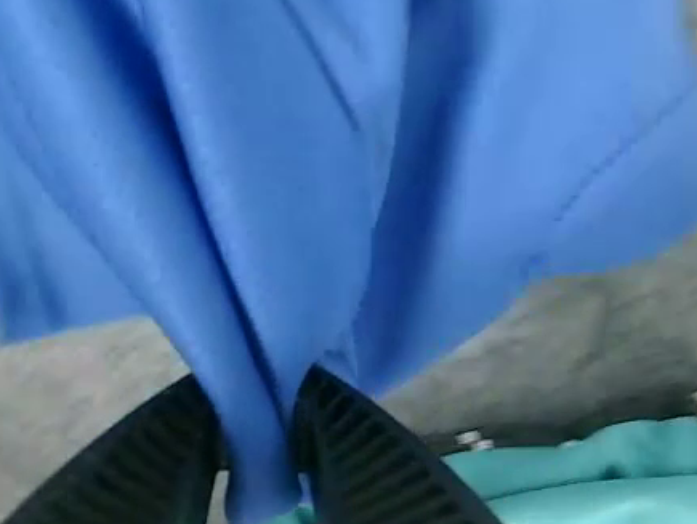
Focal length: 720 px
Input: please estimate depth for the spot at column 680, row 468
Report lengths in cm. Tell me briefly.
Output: The distance between the lens and the spot at column 680, row 468 is 20.3 cm.
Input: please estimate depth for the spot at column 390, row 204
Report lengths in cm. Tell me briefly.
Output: The distance between the lens and the spot at column 390, row 204 is 19.4 cm.
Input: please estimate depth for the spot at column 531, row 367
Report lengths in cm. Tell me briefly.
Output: The distance between the lens and the spot at column 531, row 367 is 23.5 cm.
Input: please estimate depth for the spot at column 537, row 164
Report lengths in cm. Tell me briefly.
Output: The distance between the lens and the spot at column 537, row 164 is 18.8 cm.
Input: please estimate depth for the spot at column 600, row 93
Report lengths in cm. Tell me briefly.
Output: The distance between the lens and the spot at column 600, row 93 is 18.4 cm.
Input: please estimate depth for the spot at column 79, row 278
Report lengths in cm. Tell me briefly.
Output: The distance between the lens and the spot at column 79, row 278 is 21.1 cm.
